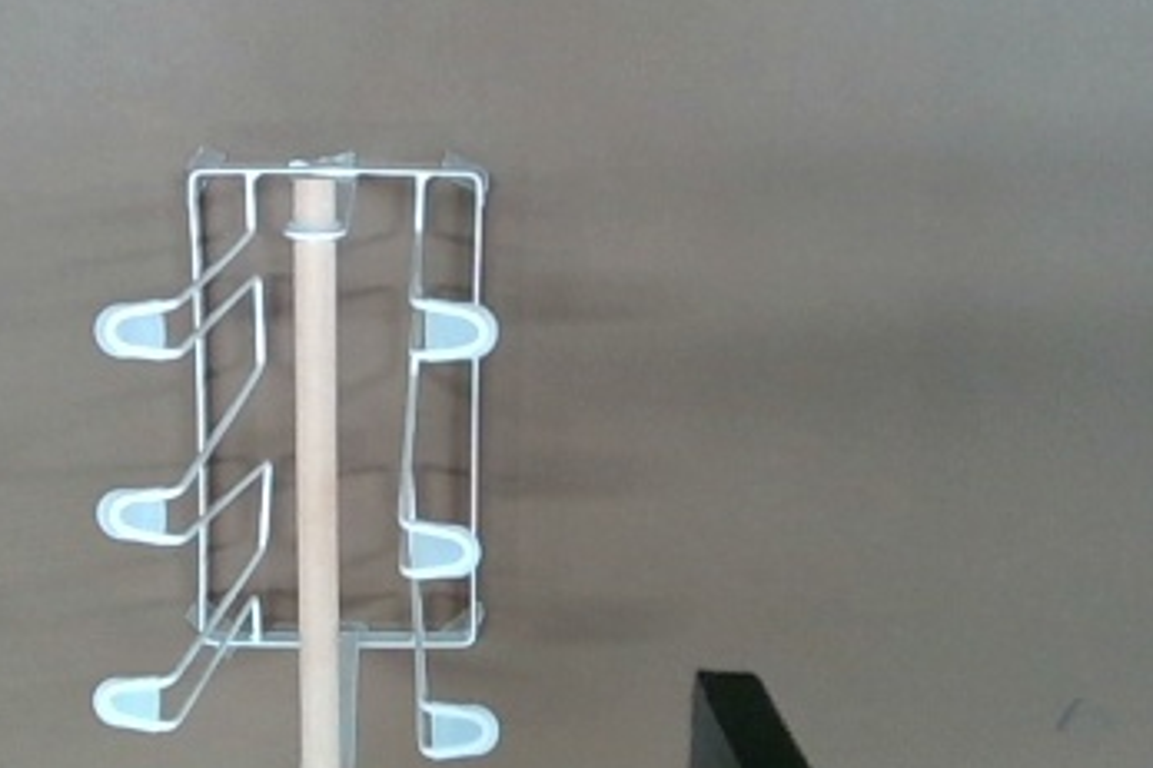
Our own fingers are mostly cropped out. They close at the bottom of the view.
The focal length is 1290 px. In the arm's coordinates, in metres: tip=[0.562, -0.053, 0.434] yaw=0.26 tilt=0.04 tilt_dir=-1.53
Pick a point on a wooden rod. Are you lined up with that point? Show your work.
Wooden rod: pixel (310, 194)
Where the gripper would land: (378, 278)
Error right in the picture ~ -0.017 m
Error up in the picture ~ 0.053 m
Picture right, in the arm's axes = (cos(yaw), sin(yaw)) = (cos(0.26), sin(0.26)) = (0.966, 0.257)
Picture up, in the arm's axes = (-sin(yaw), cos(yaw)) = (-0.257, 0.966)
Move = error right * picture right + error up * picture up = -0.017 * (0.966, 0.257) + 0.053 * (-0.257, 0.966) = (-0.030, 0.047) m
New position = tip + move = (0.562, -0.053) + (-0.030, 0.047) = (0.532, -0.006) m
Distance to move = sqrt((-0.030)**2 + 0.047**2) = 0.056 m
Lined up (within 0.02 m)? 0.056 >= 0.02, so no
